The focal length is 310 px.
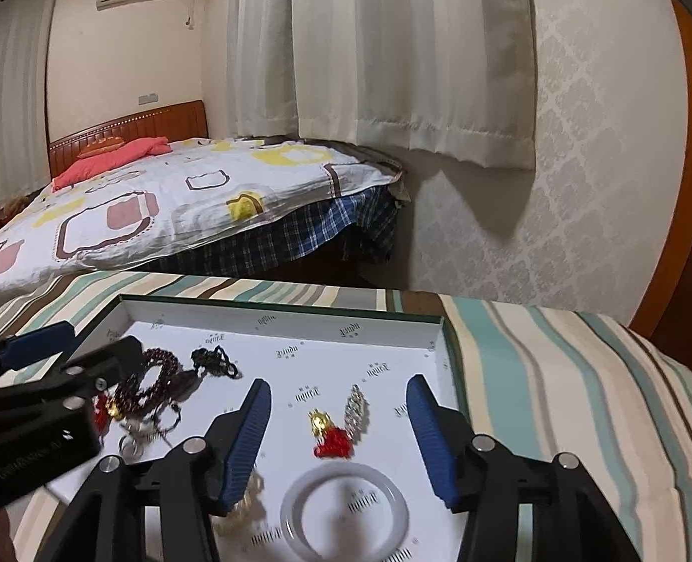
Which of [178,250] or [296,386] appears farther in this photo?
[178,250]

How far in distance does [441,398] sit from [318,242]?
577mm

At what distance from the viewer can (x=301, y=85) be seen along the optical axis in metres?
0.964

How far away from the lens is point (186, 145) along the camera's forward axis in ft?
6.283

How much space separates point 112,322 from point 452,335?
32.8 centimetres

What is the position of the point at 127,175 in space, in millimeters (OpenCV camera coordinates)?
(-861, -449, 943)

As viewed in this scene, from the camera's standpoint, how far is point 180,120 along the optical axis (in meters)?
2.023

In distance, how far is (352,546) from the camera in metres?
0.117

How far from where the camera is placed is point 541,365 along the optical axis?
0.228 meters

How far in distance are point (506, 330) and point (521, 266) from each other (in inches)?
17.76

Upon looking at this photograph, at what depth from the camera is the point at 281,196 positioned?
26.67 inches

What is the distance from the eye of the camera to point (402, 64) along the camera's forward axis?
63.4 centimetres

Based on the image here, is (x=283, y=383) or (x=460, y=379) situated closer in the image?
(x=460, y=379)

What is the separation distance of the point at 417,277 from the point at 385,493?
0.851 metres

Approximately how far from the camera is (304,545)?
0.373ft

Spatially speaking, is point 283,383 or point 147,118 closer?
point 283,383

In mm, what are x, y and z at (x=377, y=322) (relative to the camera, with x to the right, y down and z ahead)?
(25, 34, 246)

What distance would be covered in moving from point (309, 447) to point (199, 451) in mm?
126

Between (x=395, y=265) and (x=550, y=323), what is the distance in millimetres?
724

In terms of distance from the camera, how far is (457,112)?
1.857 feet

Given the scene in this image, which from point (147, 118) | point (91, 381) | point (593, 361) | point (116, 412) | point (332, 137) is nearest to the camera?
point (91, 381)

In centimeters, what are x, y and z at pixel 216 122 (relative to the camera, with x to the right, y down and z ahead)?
(-102.6, -130.7, 208.1)

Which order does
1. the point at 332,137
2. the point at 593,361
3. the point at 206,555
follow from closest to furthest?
the point at 206,555
the point at 593,361
the point at 332,137
